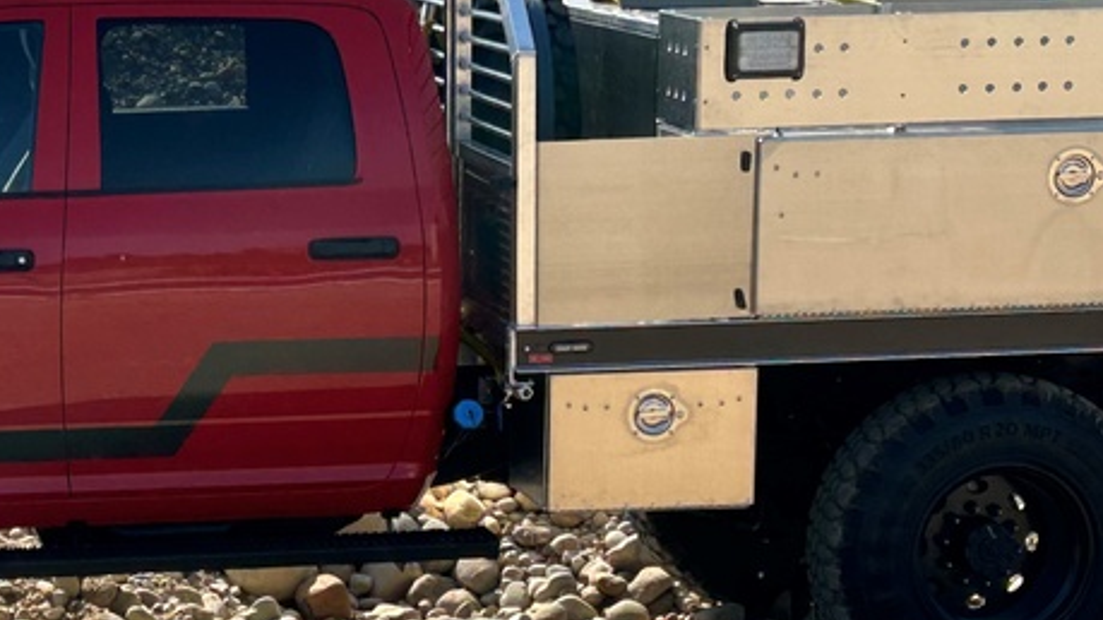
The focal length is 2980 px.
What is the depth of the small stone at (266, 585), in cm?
1042.2
